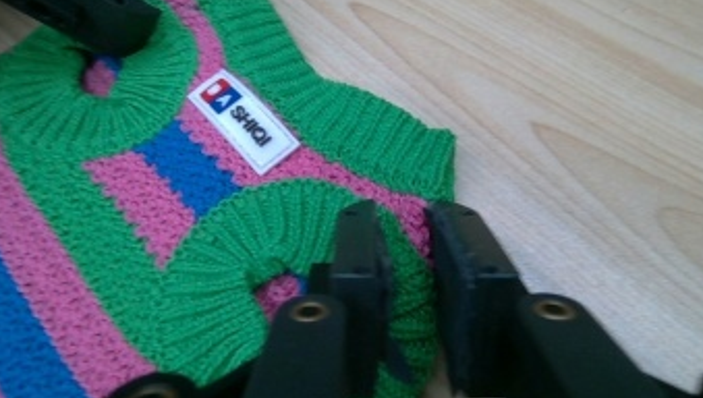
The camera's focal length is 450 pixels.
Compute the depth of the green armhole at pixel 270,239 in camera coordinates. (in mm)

95 mm

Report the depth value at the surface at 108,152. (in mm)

125 mm

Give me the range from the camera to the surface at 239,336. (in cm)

8.6 cm

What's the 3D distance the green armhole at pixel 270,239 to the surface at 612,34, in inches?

4.9 in

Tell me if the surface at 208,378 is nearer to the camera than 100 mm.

Yes

